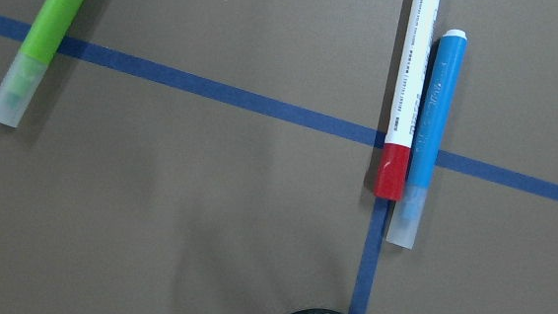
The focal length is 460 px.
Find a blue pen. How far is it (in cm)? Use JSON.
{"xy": [406, 215], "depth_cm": 25.8}
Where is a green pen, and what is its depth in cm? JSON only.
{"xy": [62, 3], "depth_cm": 23.4}
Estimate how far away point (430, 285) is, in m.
0.266
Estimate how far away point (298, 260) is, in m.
0.254
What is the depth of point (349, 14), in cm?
27.5
